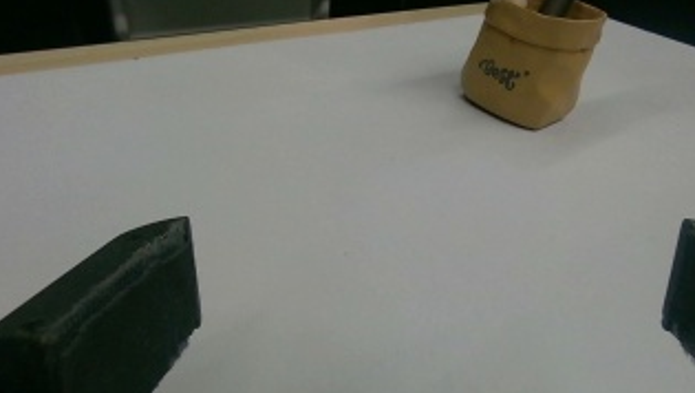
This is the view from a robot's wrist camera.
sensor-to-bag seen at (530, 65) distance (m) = 0.30
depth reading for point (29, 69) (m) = 0.39
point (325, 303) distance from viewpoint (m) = 0.19
